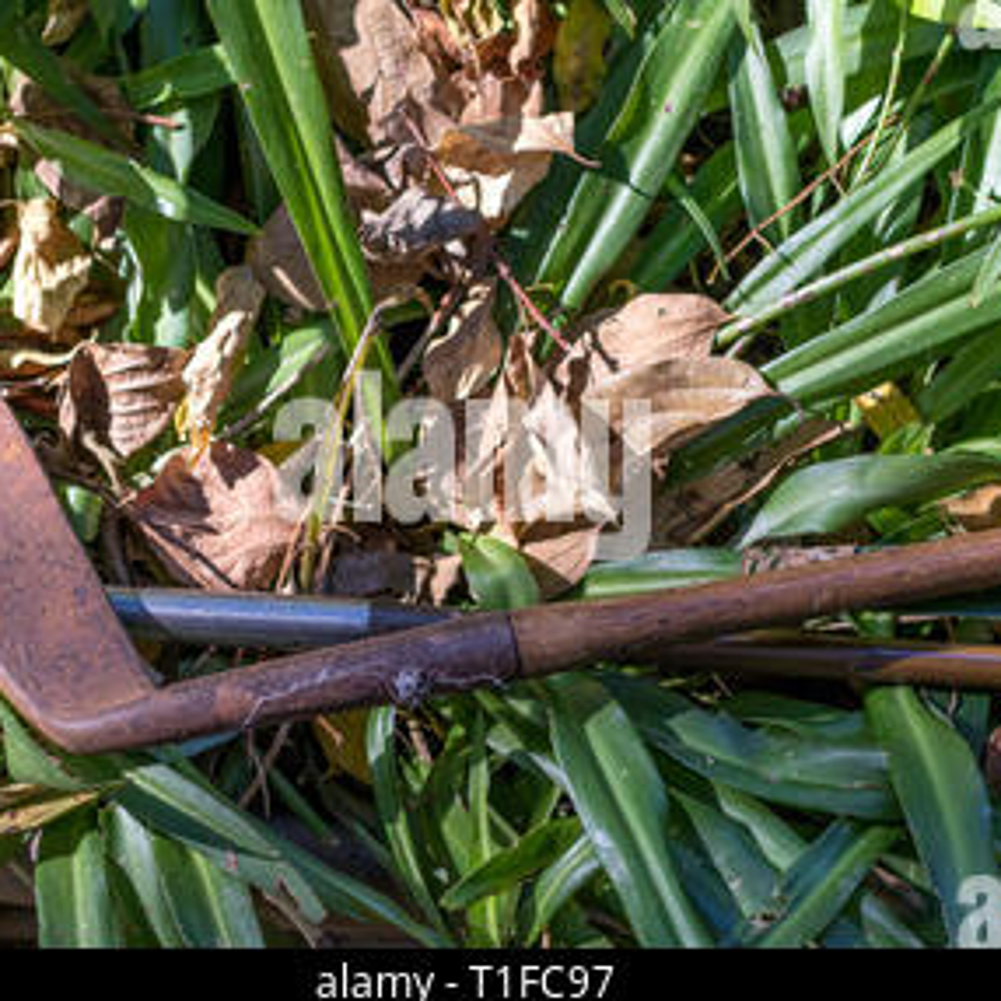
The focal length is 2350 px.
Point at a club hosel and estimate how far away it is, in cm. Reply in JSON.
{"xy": [309, 684], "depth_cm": 54.7}
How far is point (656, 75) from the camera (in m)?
0.625
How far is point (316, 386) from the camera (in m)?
0.637
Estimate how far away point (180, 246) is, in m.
0.647
